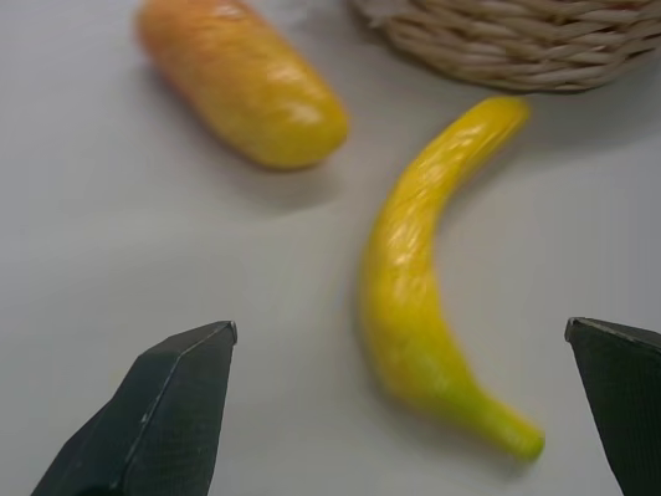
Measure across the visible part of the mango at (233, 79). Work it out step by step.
True span: about 4.8 cm
Opposite edges: (197, 114), (281, 36)
Span in the image = sqrt((281 - 197)^2 + (114 - 36)^2) = 115 px
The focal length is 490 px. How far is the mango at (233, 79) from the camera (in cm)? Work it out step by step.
Depth = focal length * true span / span in the image = 490 * 4.8 / 115 = 20.5 cm
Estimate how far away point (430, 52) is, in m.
0.238
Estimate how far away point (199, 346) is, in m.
0.079
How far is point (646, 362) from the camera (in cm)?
7.4
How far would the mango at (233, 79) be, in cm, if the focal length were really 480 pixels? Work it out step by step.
Depth = focal length * true span / span in the image = 480 * 4.8 / 115 = 20.0 cm
